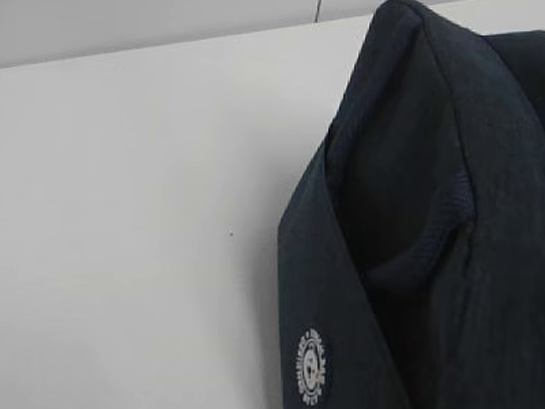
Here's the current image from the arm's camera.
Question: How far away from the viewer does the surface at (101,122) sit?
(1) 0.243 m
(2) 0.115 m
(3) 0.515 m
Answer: (3)

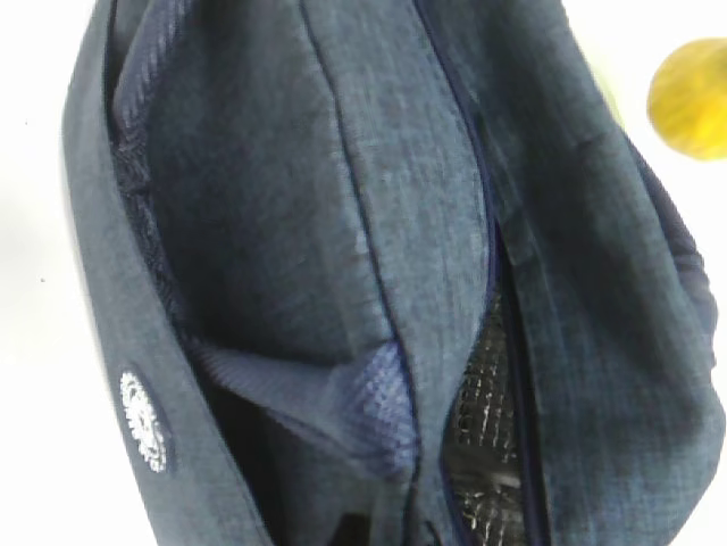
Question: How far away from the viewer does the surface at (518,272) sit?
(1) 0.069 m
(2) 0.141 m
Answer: (2)

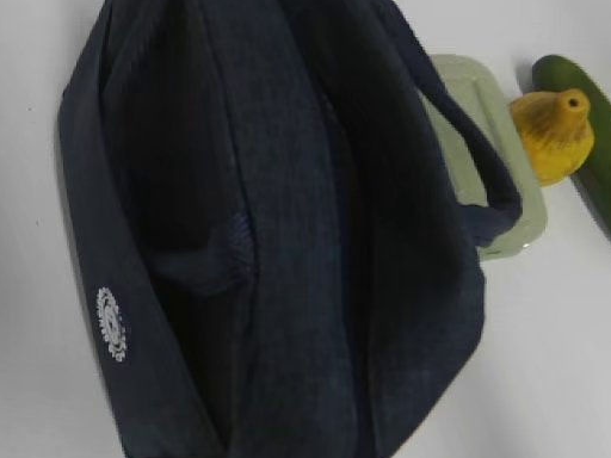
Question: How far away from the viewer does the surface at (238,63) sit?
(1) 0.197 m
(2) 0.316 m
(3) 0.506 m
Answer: (1)

